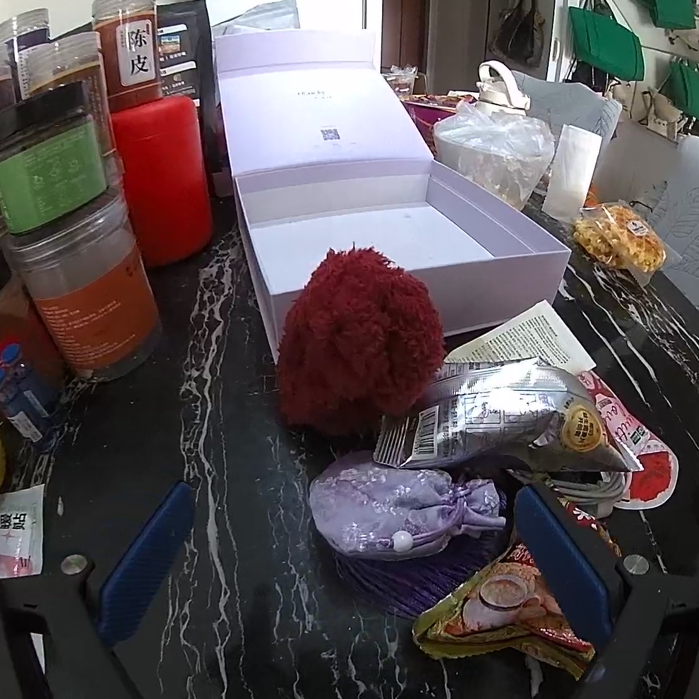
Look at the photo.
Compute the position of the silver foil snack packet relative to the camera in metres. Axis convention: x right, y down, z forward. (0.074, 0.018, 0.148)
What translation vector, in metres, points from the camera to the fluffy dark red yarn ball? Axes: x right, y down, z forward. (0.004, -0.006, 0.133)
